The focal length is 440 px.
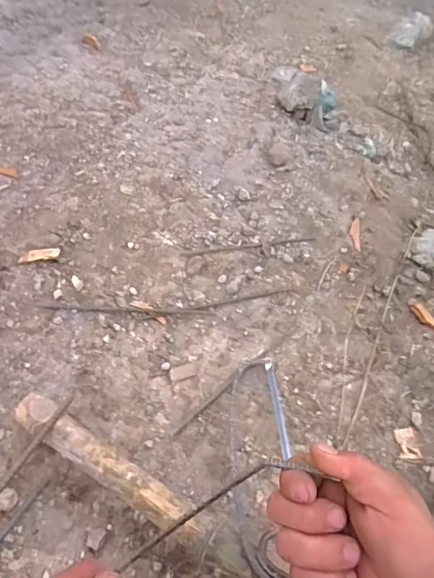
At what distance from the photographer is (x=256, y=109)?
1234 mm

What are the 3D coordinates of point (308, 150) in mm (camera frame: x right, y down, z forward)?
(237, -360, 1151)

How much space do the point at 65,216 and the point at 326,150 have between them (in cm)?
68.1

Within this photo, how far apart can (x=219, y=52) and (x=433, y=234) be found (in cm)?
92.0

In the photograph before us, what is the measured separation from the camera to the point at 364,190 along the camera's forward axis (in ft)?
3.622

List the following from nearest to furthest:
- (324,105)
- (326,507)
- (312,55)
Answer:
1. (326,507)
2. (324,105)
3. (312,55)

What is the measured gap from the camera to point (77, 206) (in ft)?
3.087

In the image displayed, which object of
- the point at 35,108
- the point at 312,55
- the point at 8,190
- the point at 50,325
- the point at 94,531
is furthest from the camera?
the point at 312,55

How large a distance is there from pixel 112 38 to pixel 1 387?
4.077ft

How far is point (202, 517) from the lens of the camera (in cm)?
56.6

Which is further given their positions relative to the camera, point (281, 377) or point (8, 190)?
point (8, 190)

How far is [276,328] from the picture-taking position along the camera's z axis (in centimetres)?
85.3

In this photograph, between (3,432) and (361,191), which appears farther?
(361,191)

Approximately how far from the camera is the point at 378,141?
129.8 cm

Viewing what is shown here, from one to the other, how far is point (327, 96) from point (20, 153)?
88.8 cm

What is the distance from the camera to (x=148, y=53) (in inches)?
55.93

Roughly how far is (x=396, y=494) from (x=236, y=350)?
0.549 metres

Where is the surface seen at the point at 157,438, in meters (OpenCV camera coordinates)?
(-0.093, 0.236, 0.699)

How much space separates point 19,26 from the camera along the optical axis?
145.4cm

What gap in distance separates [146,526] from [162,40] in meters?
1.441

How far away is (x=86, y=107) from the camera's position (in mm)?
1193

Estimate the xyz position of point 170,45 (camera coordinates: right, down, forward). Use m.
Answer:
(-0.152, -0.804, 1.466)

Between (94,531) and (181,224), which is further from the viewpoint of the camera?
(181,224)
